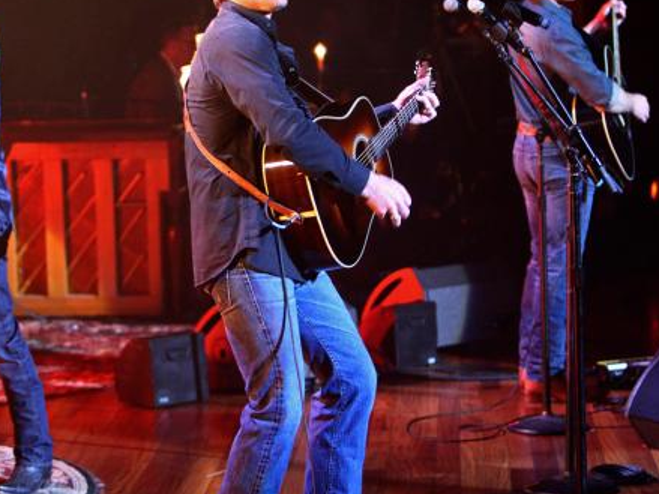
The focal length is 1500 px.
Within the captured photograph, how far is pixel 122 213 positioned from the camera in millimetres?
9480

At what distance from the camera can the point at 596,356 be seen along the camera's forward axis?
766 cm

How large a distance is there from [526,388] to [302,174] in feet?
10.7

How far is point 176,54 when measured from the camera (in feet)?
31.2

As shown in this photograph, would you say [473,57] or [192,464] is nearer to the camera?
[192,464]

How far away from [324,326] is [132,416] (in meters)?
2.76

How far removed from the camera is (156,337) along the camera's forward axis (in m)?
6.76

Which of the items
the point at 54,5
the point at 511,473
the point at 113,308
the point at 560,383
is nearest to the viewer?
the point at 511,473

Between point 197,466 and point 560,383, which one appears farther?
point 560,383

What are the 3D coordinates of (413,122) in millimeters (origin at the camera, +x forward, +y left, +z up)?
(4245, -238, 353)

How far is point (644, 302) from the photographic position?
9241mm

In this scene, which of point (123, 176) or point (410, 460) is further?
point (123, 176)

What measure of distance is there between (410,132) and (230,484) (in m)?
6.33

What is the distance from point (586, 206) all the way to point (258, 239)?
2754mm

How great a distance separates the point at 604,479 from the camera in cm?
517

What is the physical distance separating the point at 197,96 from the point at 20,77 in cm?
826

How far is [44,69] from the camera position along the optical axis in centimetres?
1189

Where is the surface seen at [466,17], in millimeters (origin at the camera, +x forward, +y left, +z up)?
(9935, -905, 1521)

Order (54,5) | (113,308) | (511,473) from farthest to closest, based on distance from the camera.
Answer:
1. (54,5)
2. (113,308)
3. (511,473)

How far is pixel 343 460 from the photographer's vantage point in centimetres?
401

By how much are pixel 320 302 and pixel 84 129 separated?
5.68m

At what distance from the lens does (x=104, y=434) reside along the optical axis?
615 centimetres

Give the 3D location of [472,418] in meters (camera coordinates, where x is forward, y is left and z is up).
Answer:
(6.37, -0.61, -0.73)
